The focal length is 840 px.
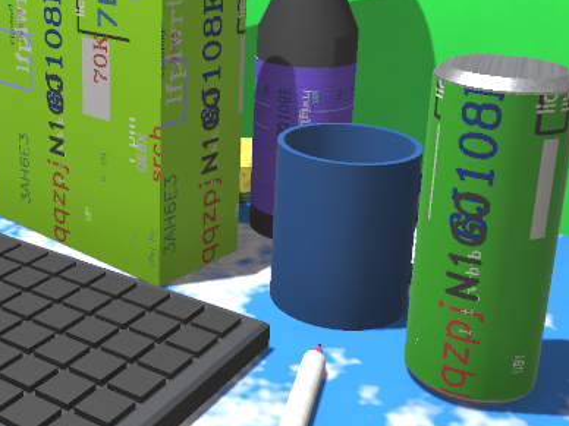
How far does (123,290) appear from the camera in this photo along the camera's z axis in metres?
0.388

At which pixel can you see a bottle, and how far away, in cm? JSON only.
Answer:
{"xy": [301, 59], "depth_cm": 45.2}

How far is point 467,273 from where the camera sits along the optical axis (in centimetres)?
33.3

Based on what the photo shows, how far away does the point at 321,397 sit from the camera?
35.2 centimetres

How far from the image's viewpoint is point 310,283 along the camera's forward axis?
39.9cm

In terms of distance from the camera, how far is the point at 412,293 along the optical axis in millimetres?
361

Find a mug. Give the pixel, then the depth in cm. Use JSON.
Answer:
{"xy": [343, 224], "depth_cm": 38.4}

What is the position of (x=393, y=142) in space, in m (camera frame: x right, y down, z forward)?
(0.054, -0.035, 0.425)

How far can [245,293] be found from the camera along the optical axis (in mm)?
430

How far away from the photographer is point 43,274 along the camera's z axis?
396 millimetres

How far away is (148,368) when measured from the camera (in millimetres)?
332

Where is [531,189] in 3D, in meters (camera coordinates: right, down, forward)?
(0.089, -0.009, 0.319)
